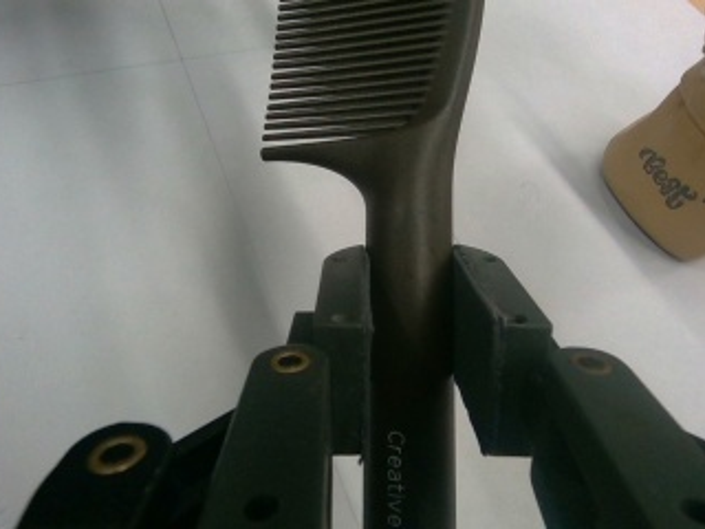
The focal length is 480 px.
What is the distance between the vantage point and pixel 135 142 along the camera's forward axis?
23.5 centimetres

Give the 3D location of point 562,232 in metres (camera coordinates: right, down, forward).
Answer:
(0.107, -0.016, 0.240)

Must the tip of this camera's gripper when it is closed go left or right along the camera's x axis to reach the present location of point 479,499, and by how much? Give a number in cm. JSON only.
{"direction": "right", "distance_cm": 3.4}

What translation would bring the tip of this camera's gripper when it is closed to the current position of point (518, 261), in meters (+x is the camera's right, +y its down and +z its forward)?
(0.068, -0.008, 0.115)

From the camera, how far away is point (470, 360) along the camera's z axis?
8.2 cm

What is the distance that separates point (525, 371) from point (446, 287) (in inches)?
0.97

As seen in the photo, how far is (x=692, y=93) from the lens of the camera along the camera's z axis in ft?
0.659

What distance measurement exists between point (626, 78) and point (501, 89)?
3.80 inches

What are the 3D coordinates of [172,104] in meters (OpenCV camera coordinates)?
(-0.093, -0.083, 0.251)

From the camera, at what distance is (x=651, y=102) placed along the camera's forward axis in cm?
30.3

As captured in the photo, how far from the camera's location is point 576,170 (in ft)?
0.863

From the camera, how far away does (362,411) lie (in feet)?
0.241

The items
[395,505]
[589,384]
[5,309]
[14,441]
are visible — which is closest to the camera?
[589,384]

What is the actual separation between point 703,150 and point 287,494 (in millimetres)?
232

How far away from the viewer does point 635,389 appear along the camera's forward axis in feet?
0.206

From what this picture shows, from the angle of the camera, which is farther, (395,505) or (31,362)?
(31,362)

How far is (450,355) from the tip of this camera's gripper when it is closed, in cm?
2.5

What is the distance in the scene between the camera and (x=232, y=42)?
281 millimetres

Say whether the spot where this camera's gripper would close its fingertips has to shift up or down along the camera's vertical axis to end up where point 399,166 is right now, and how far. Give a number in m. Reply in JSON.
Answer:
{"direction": "up", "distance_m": 0.025}

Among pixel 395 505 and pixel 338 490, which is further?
pixel 338 490

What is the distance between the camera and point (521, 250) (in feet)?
0.758

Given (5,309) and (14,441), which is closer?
(14,441)

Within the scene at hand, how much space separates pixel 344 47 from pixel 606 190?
0.216 meters

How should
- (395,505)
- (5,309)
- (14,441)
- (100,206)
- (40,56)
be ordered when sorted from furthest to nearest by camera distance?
(40,56) → (100,206) → (5,309) → (14,441) → (395,505)

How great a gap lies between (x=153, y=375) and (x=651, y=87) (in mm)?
343

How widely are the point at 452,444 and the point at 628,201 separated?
205 mm

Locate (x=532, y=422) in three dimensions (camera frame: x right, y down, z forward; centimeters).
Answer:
(2.7, 2.4, 7.2)
